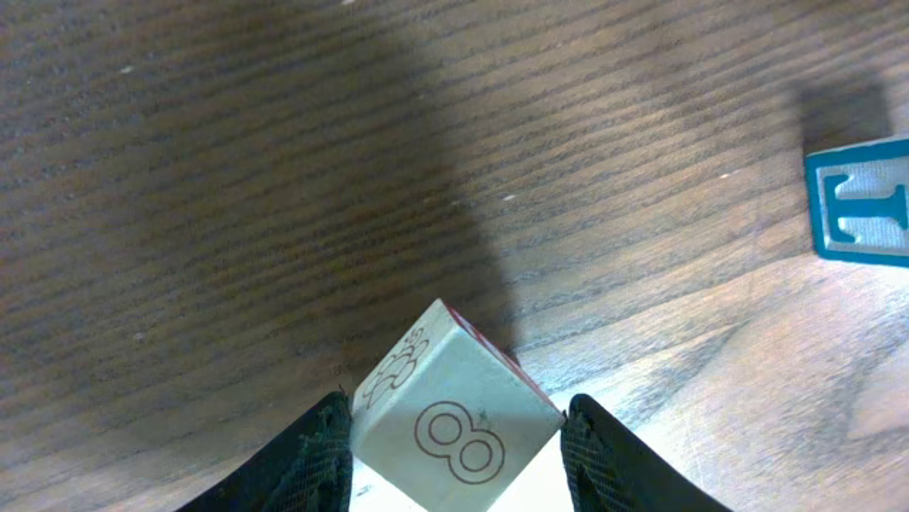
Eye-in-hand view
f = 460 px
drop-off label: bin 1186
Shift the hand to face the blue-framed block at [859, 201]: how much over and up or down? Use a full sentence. To aim the arm at the blue-framed block at [859, 201], jog it 10.2 centimetres right and 3.5 centimetres up.
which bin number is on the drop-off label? The drop-off label says bin 1186.
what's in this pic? A black gripper is at a pale block marked with a figure-8 outline, with a blue-edged block off to the right on a wood-grain surface.
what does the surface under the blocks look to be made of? wood or wood-look laminate
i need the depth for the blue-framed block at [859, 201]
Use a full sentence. The depth at the blue-framed block at [859, 201] is 11.4 centimetres.
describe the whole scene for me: Two dark gripper fingers sit on either side of a light-coloured block printed with figure-8 shapes at the bottom of the view. Another block with a blue border and a blue letter-like mark is partly cut off at the right edge. The surface underneath has brown wood grain, with a shadow over the left side and brighter light toward the lower right.
